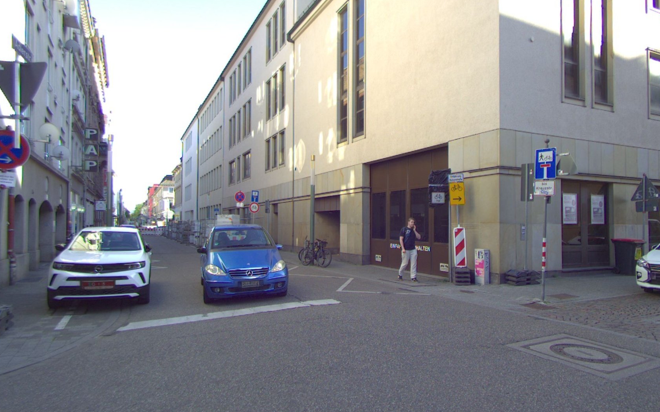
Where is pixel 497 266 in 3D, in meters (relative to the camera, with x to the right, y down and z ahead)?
(4.45, 1.55, 10.27)

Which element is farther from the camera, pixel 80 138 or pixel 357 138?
pixel 80 138

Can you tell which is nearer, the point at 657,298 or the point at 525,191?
the point at 657,298

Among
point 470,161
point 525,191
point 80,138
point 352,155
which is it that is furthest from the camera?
point 80,138

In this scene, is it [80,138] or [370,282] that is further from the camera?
[80,138]

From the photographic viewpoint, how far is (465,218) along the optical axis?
11161 mm

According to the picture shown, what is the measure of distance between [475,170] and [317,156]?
10.1m

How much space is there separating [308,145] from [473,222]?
11.7m

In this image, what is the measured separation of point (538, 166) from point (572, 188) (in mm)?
4664

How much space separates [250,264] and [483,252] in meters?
6.33

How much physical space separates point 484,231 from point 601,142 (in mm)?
5186

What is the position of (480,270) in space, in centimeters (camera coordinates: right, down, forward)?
(407, 167, 1043)

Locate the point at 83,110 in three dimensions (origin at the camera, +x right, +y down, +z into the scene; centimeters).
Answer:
(-1651, -619, 2566)

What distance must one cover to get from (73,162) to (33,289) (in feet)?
52.2

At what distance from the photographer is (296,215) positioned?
2215 cm

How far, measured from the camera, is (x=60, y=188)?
58.7 feet

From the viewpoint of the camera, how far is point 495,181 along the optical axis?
10.3m

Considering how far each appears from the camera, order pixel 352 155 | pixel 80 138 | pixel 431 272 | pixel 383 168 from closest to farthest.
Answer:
1. pixel 431 272
2. pixel 383 168
3. pixel 352 155
4. pixel 80 138

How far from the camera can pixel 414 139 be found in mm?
13184

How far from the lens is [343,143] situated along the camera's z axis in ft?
57.4

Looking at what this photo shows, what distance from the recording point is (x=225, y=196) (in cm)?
3759

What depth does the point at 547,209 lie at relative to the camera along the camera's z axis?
1115cm

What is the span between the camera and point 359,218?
53.3 feet
